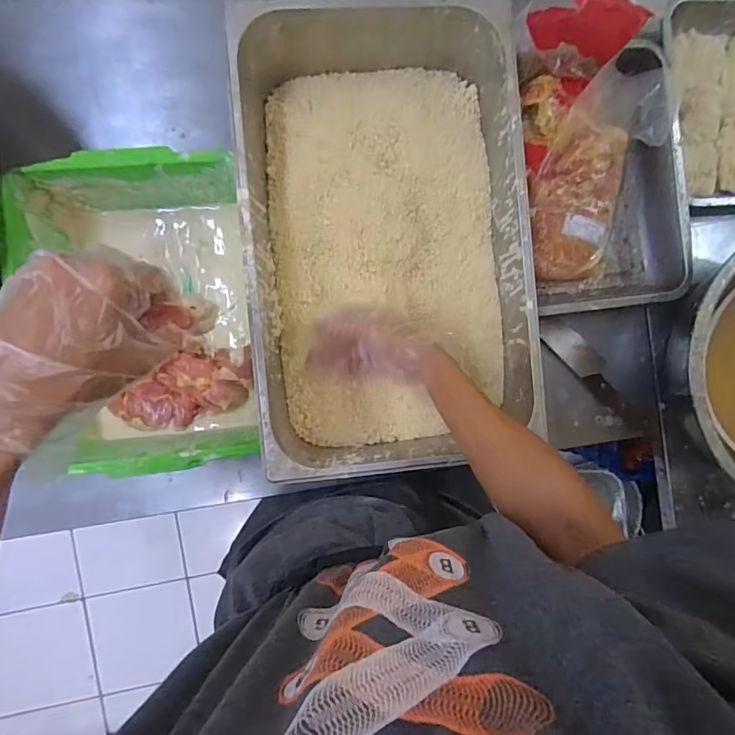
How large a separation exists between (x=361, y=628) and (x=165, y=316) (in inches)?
10.31

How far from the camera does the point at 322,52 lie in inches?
23.73

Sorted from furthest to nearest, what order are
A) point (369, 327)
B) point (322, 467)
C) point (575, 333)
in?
point (575, 333), point (369, 327), point (322, 467)

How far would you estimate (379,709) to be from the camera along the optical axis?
0.232 metres

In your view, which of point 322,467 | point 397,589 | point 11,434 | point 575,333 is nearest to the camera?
point 11,434

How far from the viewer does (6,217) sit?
0.560 meters

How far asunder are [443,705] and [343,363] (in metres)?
0.434

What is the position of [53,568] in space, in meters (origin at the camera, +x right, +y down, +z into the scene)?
(-1.011, 0.651, 1.652)

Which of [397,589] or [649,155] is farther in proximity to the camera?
[649,155]

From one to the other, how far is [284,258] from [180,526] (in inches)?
52.13

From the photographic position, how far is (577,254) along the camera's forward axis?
0.688 m

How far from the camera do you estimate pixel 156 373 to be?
2.145 ft

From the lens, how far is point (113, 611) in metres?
1.710

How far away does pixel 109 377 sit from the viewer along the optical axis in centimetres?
31.5

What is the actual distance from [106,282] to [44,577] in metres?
1.743

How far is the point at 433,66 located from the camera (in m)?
0.624

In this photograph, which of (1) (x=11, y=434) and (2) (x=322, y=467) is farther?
(2) (x=322, y=467)

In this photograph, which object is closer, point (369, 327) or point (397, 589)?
point (397, 589)

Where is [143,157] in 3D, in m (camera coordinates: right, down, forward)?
(-0.248, -0.236, 0.554)

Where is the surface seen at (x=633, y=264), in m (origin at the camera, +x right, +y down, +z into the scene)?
(0.387, -0.150, 0.660)

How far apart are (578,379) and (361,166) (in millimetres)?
444

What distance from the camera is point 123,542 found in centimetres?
172.4

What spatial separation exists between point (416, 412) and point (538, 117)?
0.438 metres
